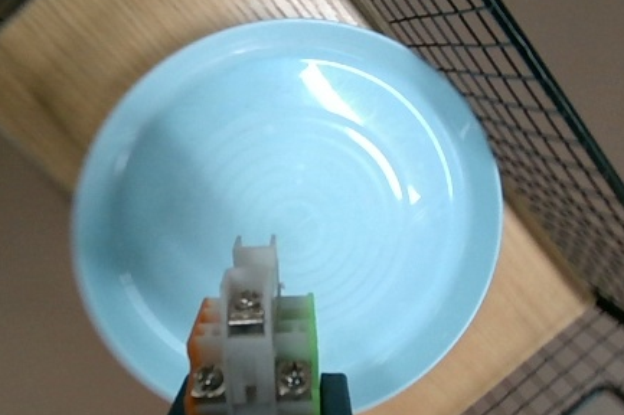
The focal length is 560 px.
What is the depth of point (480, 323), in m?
0.289
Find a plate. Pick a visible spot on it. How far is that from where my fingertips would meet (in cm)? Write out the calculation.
Where the fingertips would meet: at (266, 406), depth: about 16.4 cm
Plate: at (312, 134), depth: about 24.6 cm
Ahead = object depth - fingertip depth = 24.6 - 16.4 = 8.2 cm
Right of the fingertips: about 1.5 cm
Down from the fingertips: about -8.9 cm
Straight-line distance = sqrt(ahead^2 + right^2 + down^2) = sqrt(8.2^2 + 1.5^2 + (-8.9)^2) = 12.2 cm
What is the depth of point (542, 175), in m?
0.224
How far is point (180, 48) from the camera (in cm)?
23.2
